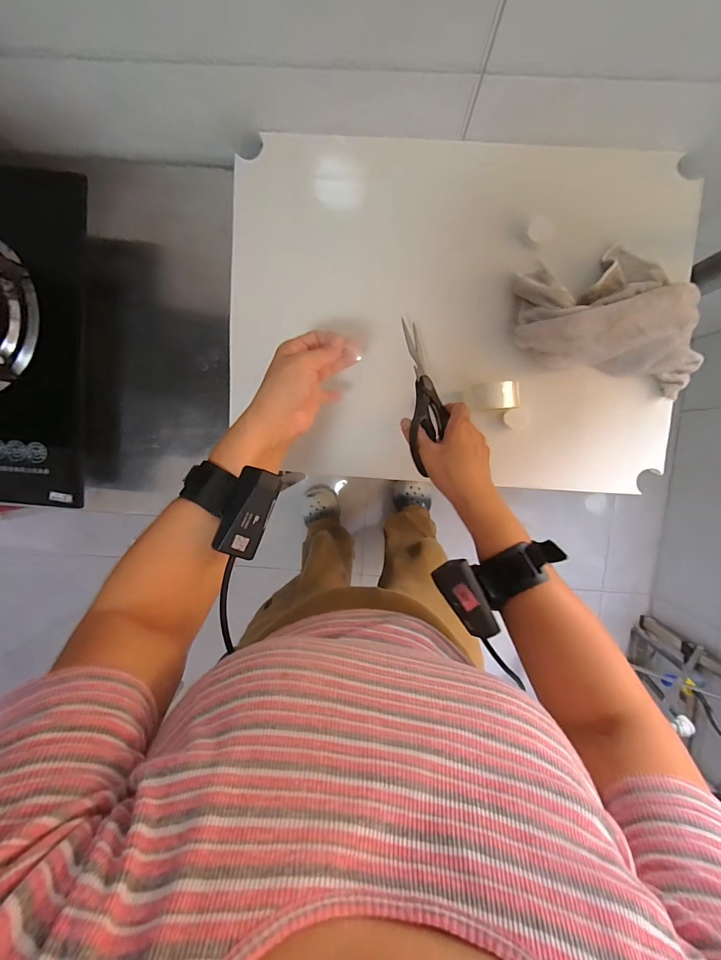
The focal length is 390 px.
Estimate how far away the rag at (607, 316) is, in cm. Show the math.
Edge pixels: (511, 290), (693, 336)
Physical size across the line of sight ≈ 22.0 cm
Size in the image = √((693 - 511)² + (336 - 290)²) = 188 px
Depth = focal length × physical size / size in the image = 390 × 22.0 / 188 = 45.6 cm
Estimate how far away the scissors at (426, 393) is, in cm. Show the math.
Edge pixels: (414, 323), (424, 478)
Physical size across the line of sight ≈ 17.2 cm
Size in the image = √((424 - 414)² + (478 - 323)²) = 155 px
Depth = focal length × physical size / size in the image = 390 × 17.2 / 155 = 43.3 cm
